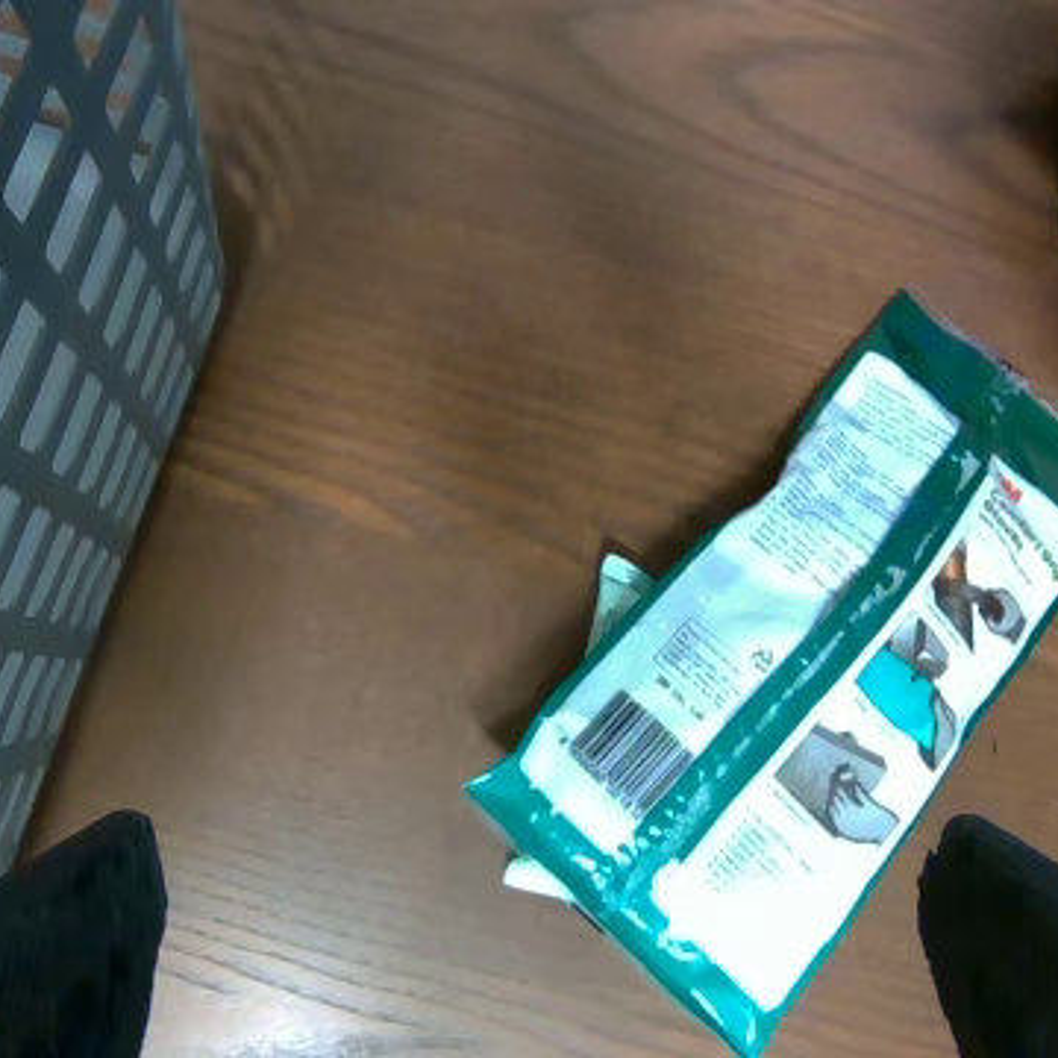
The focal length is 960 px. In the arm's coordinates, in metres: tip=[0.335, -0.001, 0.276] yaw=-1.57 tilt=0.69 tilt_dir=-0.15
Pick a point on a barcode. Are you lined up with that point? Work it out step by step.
Barcode: at (630, 750)
Spot straight below the gripper: (439, 781)
Offset right in the picture ≈ 0.066 m
Offset up in the picture ≈ 0.012 m
Picture right, in the arm's axes = (cos(yaw), sin(yaw)) = (cos(-1.57), sin(-1.57)) = (0.001, -1.000)
Picture up, in the arm's axes = (-sin(yaw), cos(yaw)) = (1.000, 0.001)
Move = offset right × picture right + offset up × picture up = 0.066 × (0.001, -1.000) + 0.012 × (1.000, 0.001) = (0.012, -0.066) m
Target = tip + move = (0.335, -0.001) + (0.012, -0.066) = (0.347, -0.067) m
Length of the move = √(0.012² + (-0.066)²) = 0.067 m
Lined up (within 0.02 m)? 0.067 ≥ 0.02, so no
